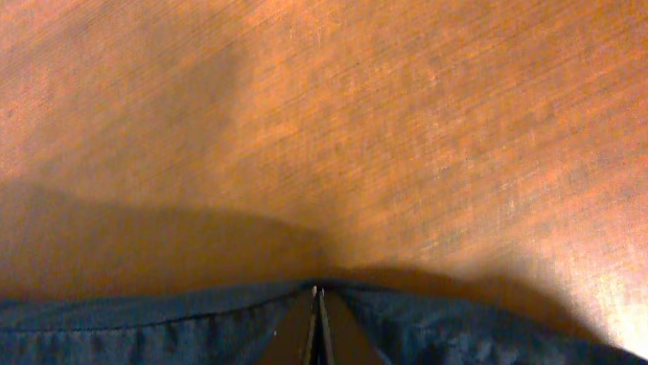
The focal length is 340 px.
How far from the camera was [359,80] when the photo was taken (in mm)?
107

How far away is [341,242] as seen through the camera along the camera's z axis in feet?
0.339

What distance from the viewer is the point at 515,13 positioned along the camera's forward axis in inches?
4.00

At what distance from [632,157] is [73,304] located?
0.592 feet

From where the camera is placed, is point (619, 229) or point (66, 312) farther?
point (66, 312)

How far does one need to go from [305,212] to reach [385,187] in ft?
0.084

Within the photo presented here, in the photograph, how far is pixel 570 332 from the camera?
91 millimetres

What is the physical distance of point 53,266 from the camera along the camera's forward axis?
0.392ft

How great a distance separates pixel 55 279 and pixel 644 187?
0.186 metres

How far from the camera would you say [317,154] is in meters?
0.107

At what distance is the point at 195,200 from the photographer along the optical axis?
0.370ft

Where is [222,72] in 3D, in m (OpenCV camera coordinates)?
(-0.035, -0.038, 0.116)

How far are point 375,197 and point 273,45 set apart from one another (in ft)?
0.201

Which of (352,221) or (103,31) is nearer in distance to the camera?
(352,221)

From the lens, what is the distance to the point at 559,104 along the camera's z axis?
0.317 feet

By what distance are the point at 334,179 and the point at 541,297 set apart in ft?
0.216

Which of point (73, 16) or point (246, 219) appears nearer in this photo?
point (246, 219)

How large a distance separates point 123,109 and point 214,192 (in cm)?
4.8

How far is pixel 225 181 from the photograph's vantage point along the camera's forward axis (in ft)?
0.366

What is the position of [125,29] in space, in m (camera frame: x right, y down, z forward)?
(-0.075, -0.057, 0.125)

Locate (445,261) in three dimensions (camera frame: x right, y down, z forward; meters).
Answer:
(0.035, 0.023, 0.098)
